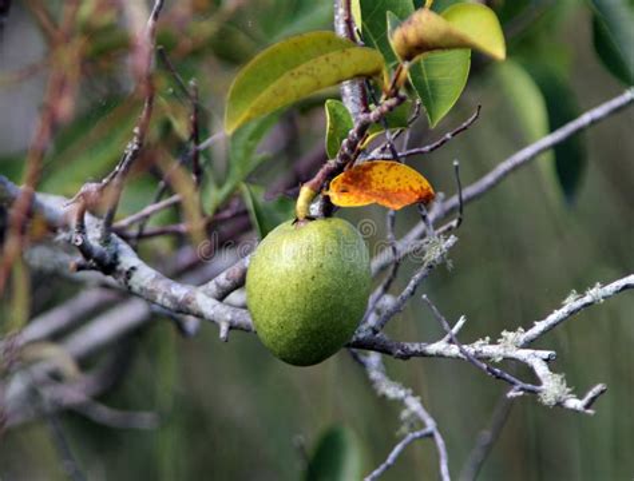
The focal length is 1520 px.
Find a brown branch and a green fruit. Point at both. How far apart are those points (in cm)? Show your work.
Brown branch: pixel (438, 142), depth ≈ 92.2 cm
Green fruit: pixel (308, 289), depth ≈ 87.2 cm
Gap in the image plane ≈ 11.8 cm
Depth gap = 92.2 − 87.2 = 5.0 cm
Straight-line distance = √(gap in the image plane² + depth gap²) = √(11.8² + 5.0²) = 12.8 cm
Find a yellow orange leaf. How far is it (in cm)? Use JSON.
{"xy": [380, 186], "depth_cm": 87.6}
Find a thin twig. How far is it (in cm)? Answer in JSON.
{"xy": [475, 360], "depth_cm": 86.1}
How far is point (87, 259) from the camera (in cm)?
103.2
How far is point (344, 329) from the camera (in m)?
0.884
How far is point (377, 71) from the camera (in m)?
0.821
